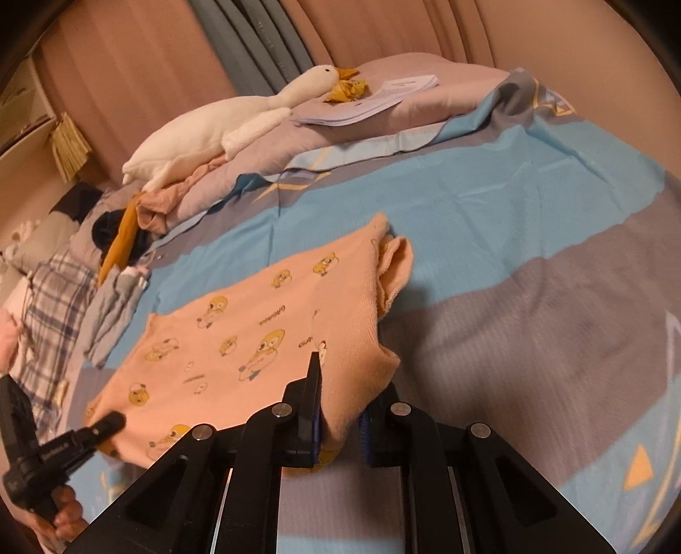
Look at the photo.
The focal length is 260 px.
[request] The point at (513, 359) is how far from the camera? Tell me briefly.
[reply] The depth is 146 millimetres.
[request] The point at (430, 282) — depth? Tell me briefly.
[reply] About 213 millimetres.
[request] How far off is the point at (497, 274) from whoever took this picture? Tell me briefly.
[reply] About 190 millimetres.
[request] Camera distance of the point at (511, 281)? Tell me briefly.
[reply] The depth is 178 millimetres.
